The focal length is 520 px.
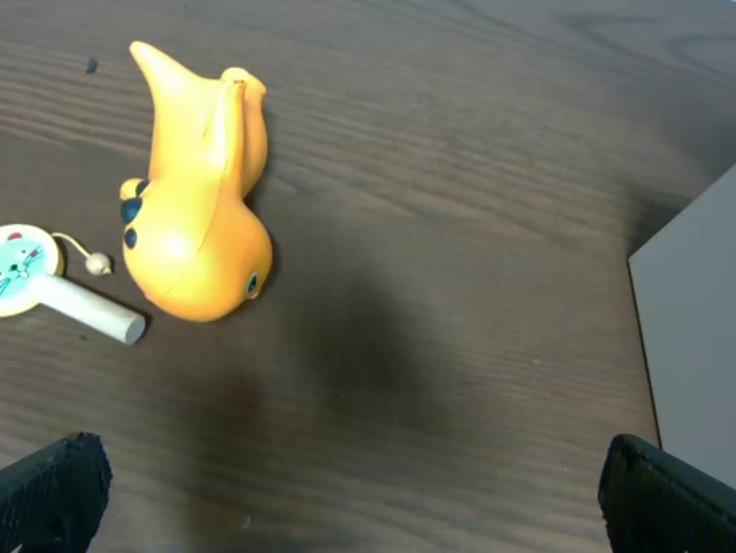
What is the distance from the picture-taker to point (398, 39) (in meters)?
0.406

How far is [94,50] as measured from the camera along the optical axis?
346 millimetres

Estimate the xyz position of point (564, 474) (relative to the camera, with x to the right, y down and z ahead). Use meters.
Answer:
(0.097, 0.098, 0.262)

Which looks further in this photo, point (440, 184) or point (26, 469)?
point (440, 184)

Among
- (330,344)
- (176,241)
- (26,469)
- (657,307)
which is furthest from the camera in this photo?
(657,307)

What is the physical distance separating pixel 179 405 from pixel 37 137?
0.190 meters

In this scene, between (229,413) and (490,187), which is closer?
(229,413)

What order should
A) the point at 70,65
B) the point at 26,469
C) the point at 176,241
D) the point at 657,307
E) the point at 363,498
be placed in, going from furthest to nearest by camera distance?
1. the point at 70,65
2. the point at 657,307
3. the point at 363,498
4. the point at 176,241
5. the point at 26,469

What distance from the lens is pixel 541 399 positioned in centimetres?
27.9

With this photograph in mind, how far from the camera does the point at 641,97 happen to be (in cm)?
42.2

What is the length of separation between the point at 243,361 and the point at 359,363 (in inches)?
2.31

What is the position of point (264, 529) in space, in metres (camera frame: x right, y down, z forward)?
(-0.045, 0.110, 0.224)

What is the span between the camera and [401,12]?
0.423m

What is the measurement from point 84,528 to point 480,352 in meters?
0.225

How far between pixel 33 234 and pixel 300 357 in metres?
0.153

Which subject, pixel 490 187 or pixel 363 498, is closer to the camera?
pixel 363 498

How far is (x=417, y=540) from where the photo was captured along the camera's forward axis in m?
0.234

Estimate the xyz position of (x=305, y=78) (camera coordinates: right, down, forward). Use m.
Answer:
(-0.045, -0.140, 0.367)

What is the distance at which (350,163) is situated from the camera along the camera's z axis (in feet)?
1.099

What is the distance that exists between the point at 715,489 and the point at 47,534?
9.9 centimetres

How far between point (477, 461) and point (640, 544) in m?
0.179

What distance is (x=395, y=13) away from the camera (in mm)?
422

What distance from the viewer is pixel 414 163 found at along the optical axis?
13.58 inches
